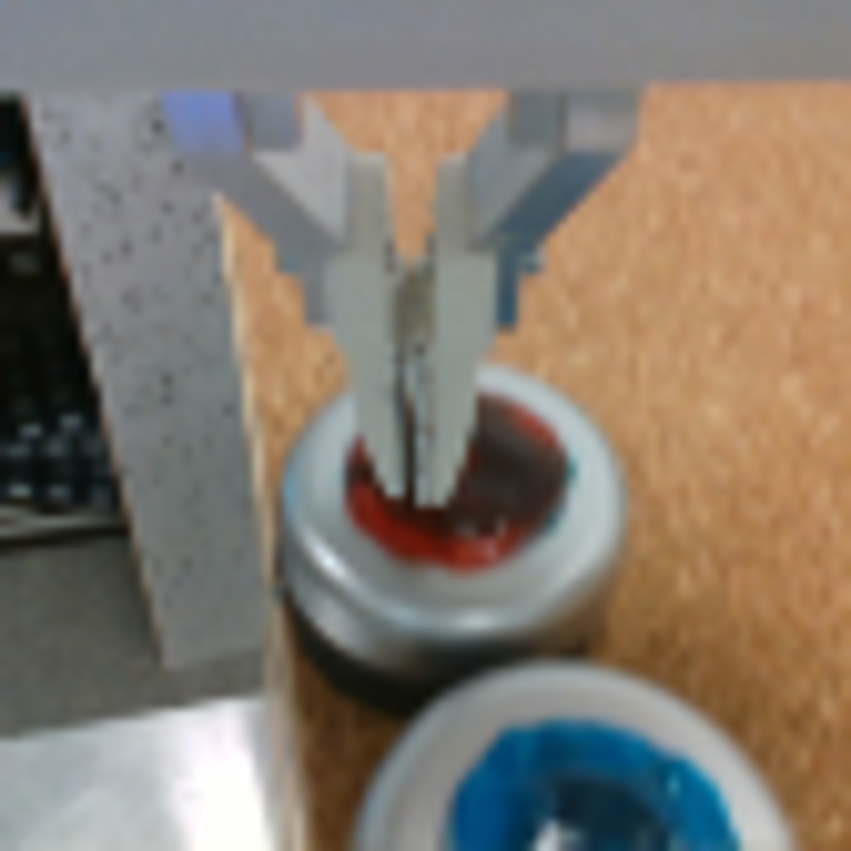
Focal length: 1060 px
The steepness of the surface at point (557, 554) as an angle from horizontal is 20°.
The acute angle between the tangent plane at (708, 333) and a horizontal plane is 0°.
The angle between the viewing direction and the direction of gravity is 42°.
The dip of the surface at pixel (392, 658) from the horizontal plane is 82°.
